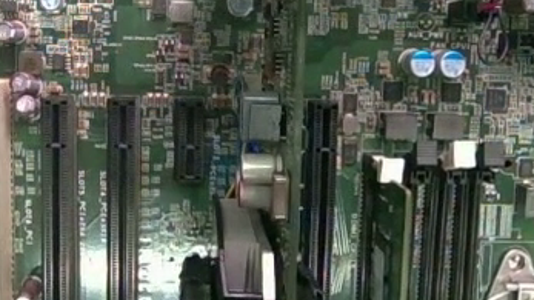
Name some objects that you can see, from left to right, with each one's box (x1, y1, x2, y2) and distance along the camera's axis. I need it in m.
black expansion slot: [172, 97, 206, 183]; 0.190 m
blue and silver capacitor: [399, 48, 436, 78]; 0.184 m
blue and silver capacitor: [436, 49, 468, 80]; 0.186 m

